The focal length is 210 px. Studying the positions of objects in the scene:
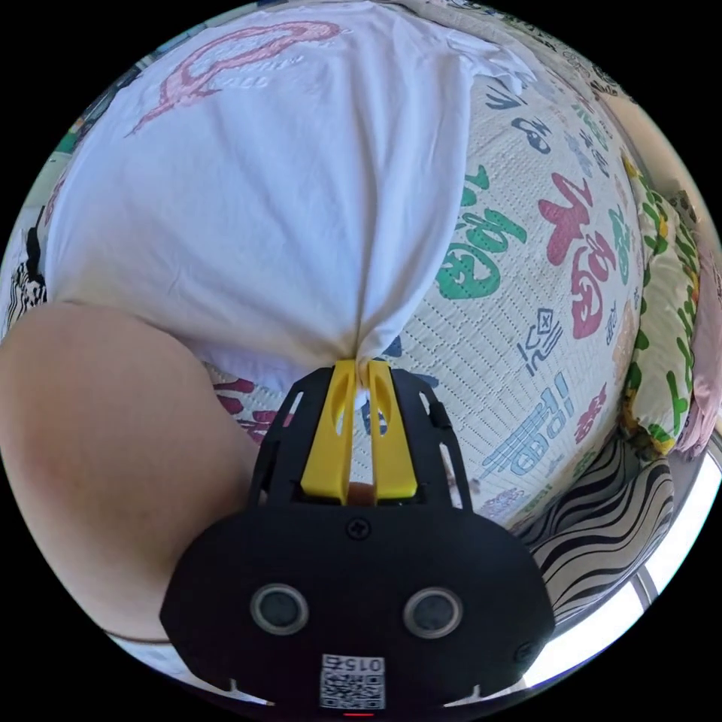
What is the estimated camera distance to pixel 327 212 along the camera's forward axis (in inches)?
4.43

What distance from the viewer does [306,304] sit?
0.132 m

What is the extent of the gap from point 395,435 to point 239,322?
0.126 m

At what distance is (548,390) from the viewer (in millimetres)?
183

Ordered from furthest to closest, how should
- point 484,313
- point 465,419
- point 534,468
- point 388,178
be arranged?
1. point 534,468
2. point 465,419
3. point 484,313
4. point 388,178

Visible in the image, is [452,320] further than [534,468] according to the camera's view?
No

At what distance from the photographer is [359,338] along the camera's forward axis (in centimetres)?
13.9

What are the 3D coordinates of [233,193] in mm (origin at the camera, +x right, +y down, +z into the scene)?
(-85, -118, 100)

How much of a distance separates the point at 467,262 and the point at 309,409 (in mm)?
142

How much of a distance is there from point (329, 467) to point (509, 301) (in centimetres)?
17.6

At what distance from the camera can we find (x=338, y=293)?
0.432 ft

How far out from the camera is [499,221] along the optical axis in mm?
121

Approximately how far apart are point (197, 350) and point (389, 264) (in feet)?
0.513

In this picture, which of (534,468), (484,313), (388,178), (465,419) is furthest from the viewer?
(534,468)

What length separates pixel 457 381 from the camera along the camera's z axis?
163 millimetres

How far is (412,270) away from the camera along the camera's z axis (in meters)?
0.129

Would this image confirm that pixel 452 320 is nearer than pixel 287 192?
No

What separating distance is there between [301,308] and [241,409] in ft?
0.333

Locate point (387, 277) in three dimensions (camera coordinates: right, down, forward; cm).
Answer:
(1.9, -5.8, 13.0)

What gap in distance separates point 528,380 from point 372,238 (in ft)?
0.637

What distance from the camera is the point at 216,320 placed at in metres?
0.130

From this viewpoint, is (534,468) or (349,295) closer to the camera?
(349,295)

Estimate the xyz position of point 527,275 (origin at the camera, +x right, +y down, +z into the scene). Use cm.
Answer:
(14.5, -7.8, 13.8)
